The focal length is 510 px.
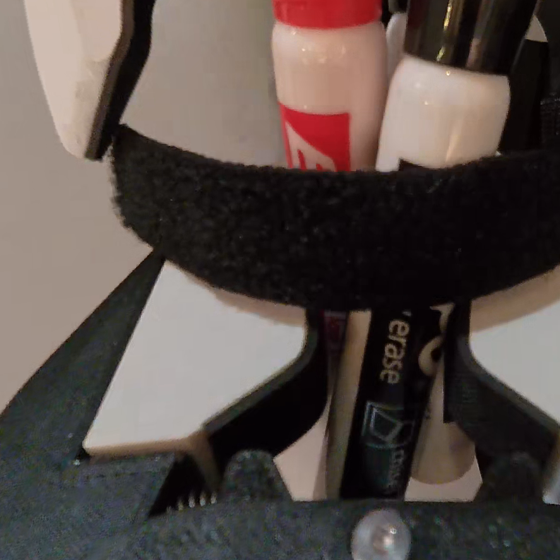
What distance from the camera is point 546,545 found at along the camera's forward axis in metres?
0.050

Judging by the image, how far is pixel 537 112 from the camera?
142 millimetres

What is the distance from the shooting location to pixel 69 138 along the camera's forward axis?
9.5cm

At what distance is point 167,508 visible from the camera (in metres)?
0.068

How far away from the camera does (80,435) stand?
0.075m

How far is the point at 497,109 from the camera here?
60 millimetres

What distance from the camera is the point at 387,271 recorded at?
67 millimetres

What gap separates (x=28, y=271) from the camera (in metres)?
0.260
